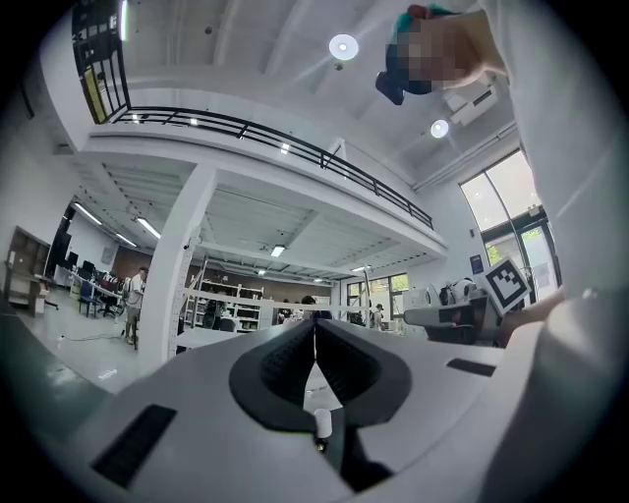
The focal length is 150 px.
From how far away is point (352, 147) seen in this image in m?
3.54

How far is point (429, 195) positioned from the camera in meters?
4.15

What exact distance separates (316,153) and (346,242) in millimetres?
2020

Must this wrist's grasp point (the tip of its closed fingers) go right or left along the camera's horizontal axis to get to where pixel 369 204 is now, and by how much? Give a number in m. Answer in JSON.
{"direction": "right", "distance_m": 0.864}

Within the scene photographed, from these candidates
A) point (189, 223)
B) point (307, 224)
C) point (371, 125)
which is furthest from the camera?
point (371, 125)

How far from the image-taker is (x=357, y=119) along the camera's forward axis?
298.7 cm

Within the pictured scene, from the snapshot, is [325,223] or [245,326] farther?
[245,326]

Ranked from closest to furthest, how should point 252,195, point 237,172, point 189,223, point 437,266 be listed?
point 189,223 → point 237,172 → point 252,195 → point 437,266

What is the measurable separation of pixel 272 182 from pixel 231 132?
1.28 metres

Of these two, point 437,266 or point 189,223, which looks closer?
point 189,223

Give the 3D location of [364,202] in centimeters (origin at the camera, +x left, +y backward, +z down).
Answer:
(-77.5, -214.8, -70.1)

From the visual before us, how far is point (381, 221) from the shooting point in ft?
7.28

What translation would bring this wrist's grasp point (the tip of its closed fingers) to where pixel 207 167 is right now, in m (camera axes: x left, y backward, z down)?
(1.094, -1.124, -0.894)

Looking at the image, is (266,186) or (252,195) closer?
(266,186)

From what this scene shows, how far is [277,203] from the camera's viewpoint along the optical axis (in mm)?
2271

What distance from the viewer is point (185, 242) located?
1026 millimetres

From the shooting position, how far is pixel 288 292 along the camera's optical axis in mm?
6391

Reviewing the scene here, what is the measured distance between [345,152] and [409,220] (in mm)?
2156

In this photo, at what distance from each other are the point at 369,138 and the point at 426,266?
416.0 cm

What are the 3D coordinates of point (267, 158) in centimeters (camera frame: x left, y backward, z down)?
(51.7, -150.9, -103.0)

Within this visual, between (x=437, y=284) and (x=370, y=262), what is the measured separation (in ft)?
7.36

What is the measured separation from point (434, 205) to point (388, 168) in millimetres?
1962

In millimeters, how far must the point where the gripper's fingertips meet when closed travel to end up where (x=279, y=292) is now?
6533

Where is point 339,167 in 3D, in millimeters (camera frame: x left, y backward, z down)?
(-501, -2607, -1552)

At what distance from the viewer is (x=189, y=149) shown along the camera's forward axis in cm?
117.0

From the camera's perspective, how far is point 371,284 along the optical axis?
5.97 m

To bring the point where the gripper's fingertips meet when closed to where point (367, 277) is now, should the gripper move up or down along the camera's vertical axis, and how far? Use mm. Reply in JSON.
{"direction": "down", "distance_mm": 323}
